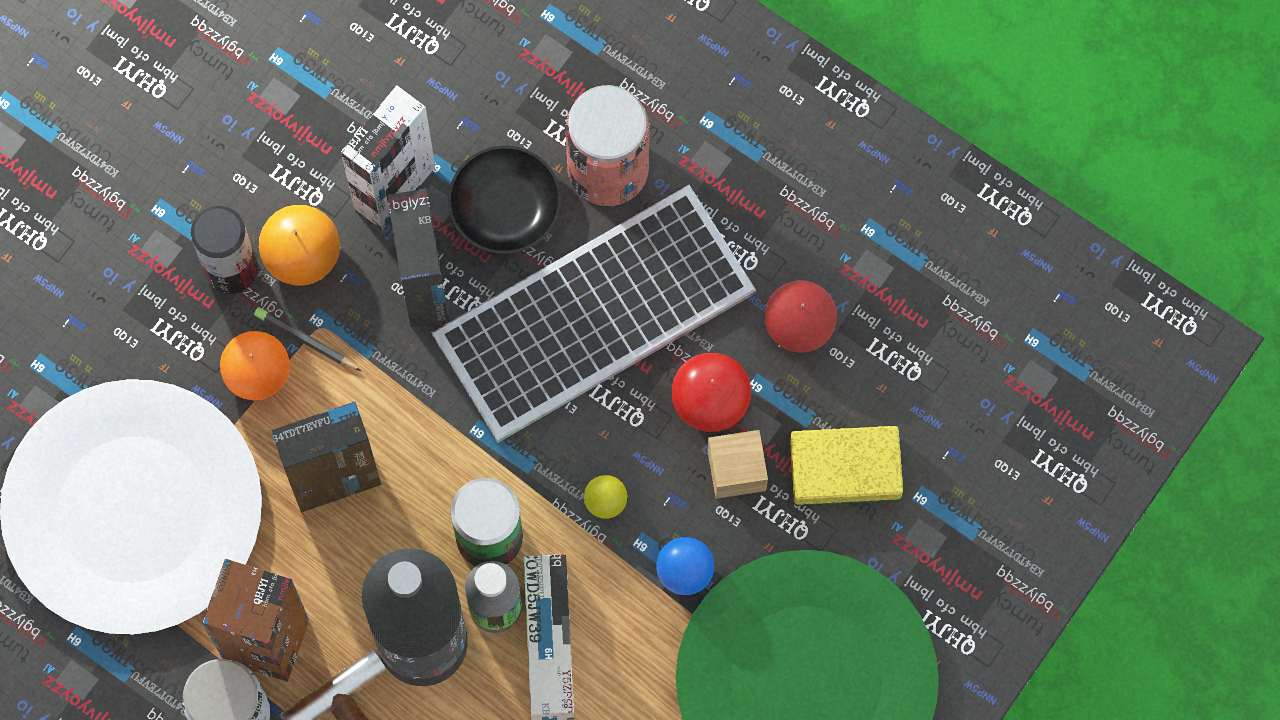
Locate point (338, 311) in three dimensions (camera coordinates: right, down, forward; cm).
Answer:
(-30.3, -4.9, 371.4)

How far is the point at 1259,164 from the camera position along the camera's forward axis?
4.612 m

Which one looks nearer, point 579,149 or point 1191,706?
point 579,149

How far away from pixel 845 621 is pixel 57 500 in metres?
0.787

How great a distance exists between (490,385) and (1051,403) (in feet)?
1.837

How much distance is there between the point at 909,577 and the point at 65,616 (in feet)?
2.718

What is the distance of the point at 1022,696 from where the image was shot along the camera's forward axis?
14.558ft

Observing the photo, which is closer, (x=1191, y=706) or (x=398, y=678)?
(x=398, y=678)

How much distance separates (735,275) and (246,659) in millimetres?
622

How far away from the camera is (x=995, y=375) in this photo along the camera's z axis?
3699 millimetres

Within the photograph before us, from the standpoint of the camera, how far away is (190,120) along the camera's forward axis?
3.766m

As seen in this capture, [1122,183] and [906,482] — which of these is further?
[1122,183]

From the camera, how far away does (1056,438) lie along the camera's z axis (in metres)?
3.682

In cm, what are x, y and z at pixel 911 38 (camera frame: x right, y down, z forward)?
(34.2, -40.5, 465.4)

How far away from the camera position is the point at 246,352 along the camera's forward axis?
11.934 feet

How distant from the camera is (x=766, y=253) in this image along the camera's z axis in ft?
12.242

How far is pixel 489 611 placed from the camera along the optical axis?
3.534 m
